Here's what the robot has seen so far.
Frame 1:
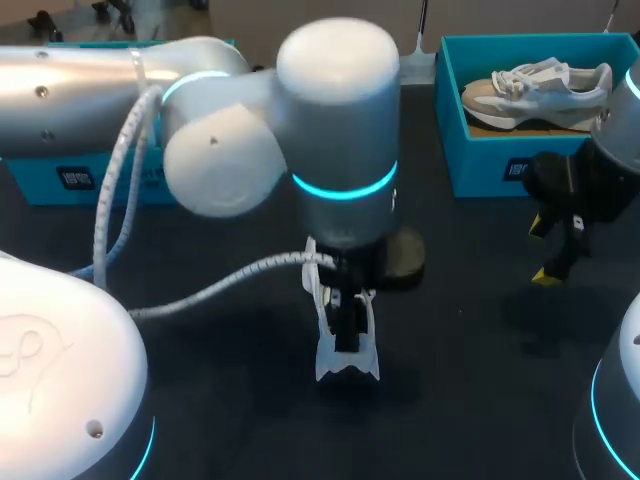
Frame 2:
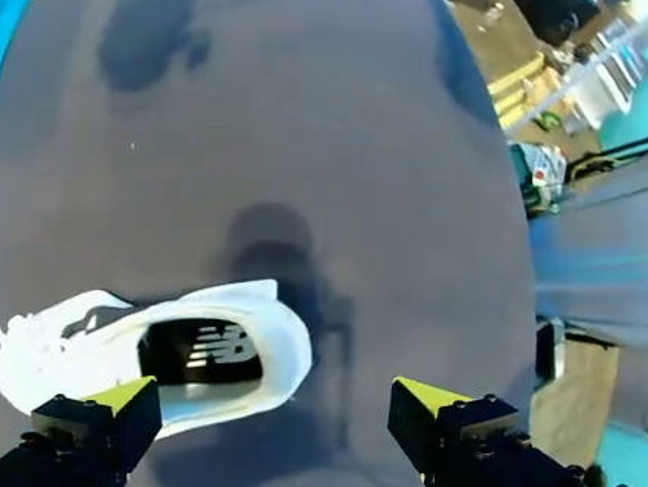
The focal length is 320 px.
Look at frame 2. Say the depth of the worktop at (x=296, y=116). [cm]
Looks like 28.3 centimeters.
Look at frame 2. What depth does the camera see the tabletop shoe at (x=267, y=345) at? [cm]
Close to 15.2 centimeters.
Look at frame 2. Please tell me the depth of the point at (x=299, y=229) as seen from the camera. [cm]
Roughly 27.0 centimeters.
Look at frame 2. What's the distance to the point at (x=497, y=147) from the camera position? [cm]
Approximately 32.1 centimeters.
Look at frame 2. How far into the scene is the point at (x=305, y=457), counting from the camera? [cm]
About 24.7 centimeters.
